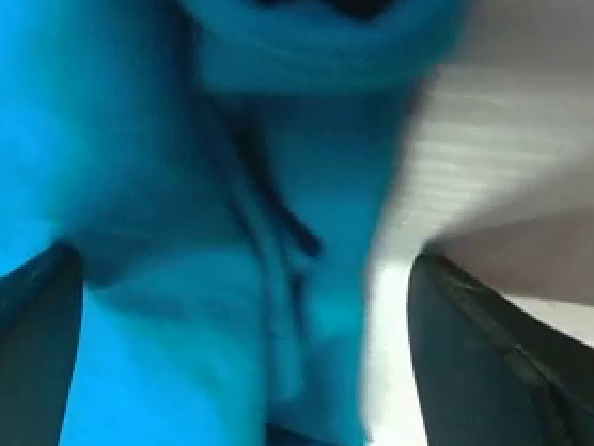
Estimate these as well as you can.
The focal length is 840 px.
depth reading for the spot at pixel (323, 359) = 16.5 cm
camera range to the spot at pixel (535, 380) = 9.0 cm
the spot at pixel (212, 199) rearward offset from the spot at pixel (259, 43) = 2.5 cm
